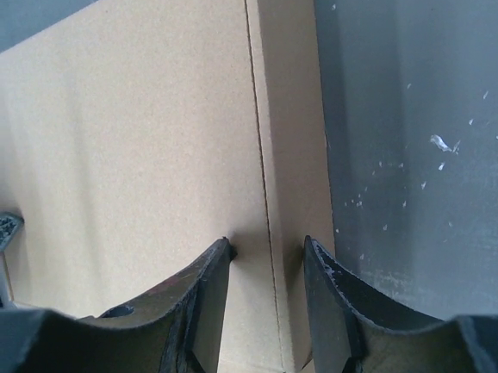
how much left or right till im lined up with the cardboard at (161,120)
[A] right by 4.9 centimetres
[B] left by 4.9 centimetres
[B]
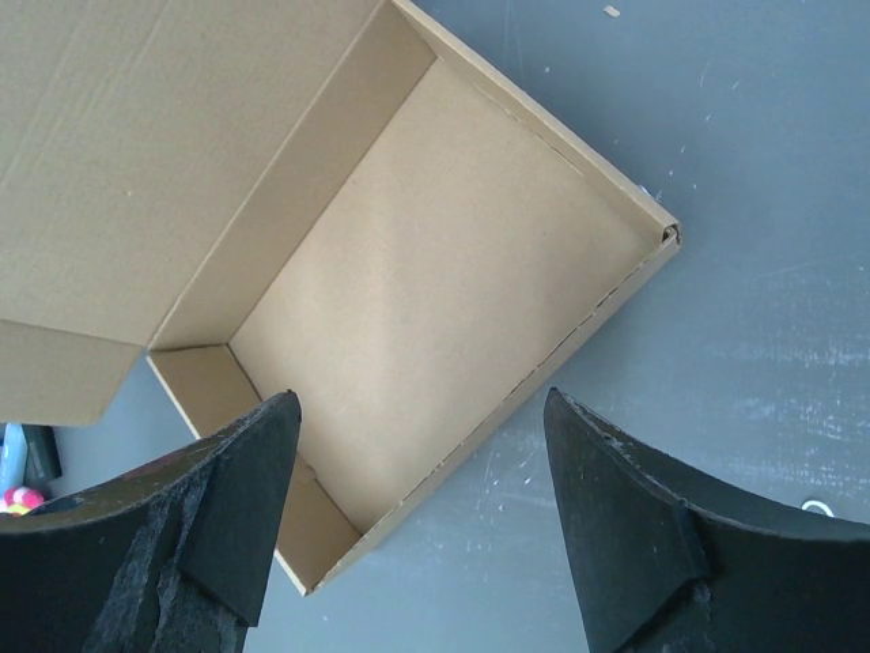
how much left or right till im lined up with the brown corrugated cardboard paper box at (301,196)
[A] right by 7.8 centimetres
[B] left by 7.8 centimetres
[B]
